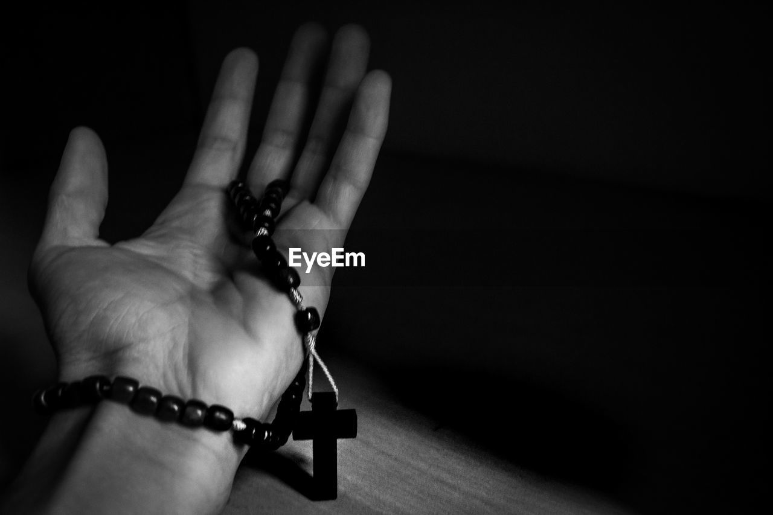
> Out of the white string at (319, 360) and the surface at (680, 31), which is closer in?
the white string at (319, 360)
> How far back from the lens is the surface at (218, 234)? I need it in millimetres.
~423 mm
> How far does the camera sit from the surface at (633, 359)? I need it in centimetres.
~44 cm
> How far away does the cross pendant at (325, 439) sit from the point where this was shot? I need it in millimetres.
~362 mm
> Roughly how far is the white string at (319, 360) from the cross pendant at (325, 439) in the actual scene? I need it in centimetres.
~3 cm
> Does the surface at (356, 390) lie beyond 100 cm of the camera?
nope
